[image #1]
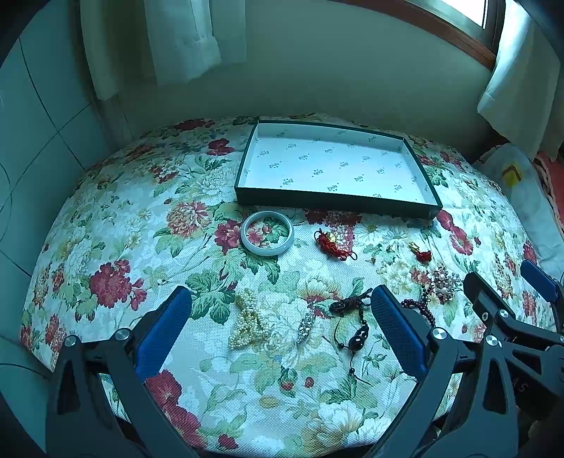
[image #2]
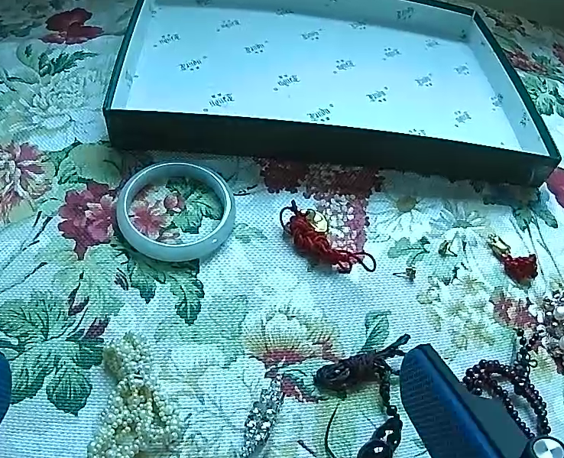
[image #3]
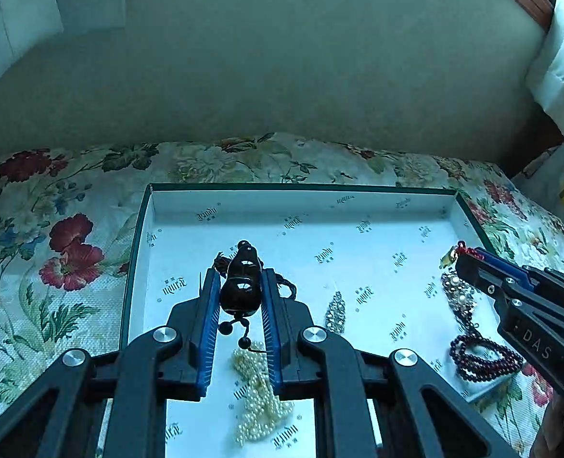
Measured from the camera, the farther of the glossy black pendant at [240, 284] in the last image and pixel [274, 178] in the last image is pixel [274, 178] in the last image.
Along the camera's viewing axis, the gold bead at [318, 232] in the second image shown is 0.275 m out.
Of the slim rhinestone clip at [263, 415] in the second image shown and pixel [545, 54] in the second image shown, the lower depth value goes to the slim rhinestone clip at [263, 415] in the second image shown.
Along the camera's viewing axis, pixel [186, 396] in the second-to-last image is 0.217 m out.
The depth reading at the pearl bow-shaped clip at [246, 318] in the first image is 0.215 m.
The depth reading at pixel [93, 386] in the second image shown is 0.211 m.
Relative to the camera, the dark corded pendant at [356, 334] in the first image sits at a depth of 0.205 m.
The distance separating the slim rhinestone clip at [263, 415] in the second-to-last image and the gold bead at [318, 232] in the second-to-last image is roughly 0.111 m.
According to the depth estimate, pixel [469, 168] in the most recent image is 0.471 m from the camera.
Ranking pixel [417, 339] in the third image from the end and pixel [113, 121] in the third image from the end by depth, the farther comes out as pixel [113, 121] in the third image from the end.
